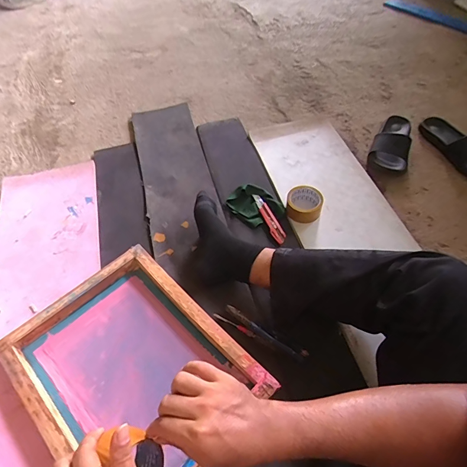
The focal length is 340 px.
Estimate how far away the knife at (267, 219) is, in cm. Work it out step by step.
Opposite edges: (253, 194), (283, 243)
Actual span across the view ≈ 15.2 cm
Apparent span = √((283 - 253)² + (243 - 194)²) = 57 px
Depth = focal length × actual span / apparent span = 340 × 15.2 / 57 = 90.7 cm
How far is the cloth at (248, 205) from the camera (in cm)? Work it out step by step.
Opposite edges: (237, 187), (280, 219)
Actual span across the view ≈ 14.6 cm
Apparent span = √((280 - 237)² + (219 - 187)²) = 54 px
Depth = focal length × actual span / apparent span = 340 × 14.6 / 54 = 91.9 cm
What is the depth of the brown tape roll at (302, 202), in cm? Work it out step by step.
Opposite edges: (305, 185), (305, 223)
Actual span across the view ≈ 10.4 cm
Apparent span = 223 - 185 = 38 px
Depth = focal length × actual span / apparent span = 340 × 10.4 / 38 = 93.1 cm
